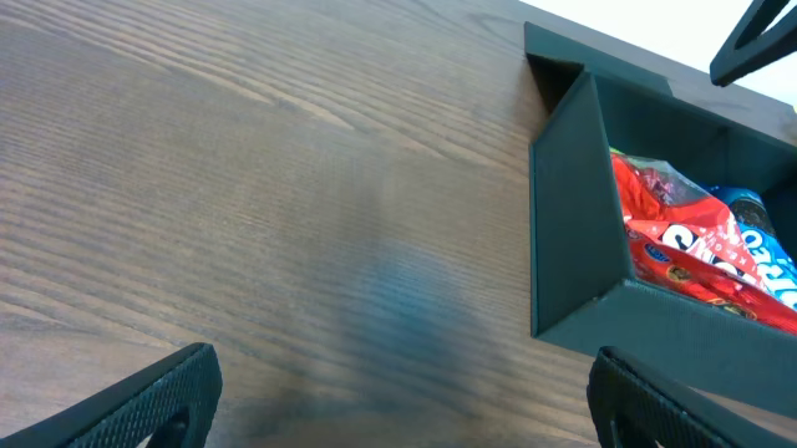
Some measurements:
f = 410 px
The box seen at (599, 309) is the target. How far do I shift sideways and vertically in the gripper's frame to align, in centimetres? 10 centimetres right, 5 centimetres down
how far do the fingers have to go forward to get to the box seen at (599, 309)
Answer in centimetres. 9 centimetres
